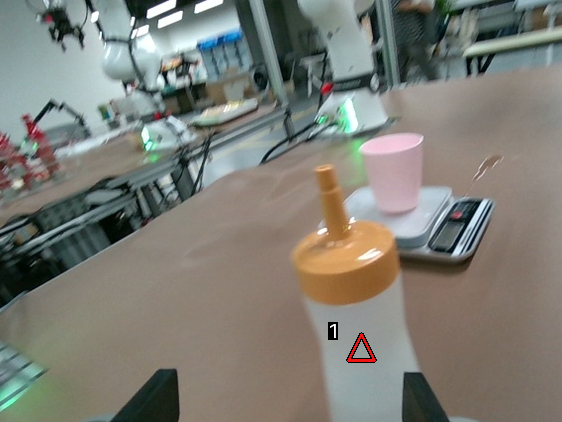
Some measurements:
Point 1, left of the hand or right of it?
Right.
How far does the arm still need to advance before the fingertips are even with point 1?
1.1 in.
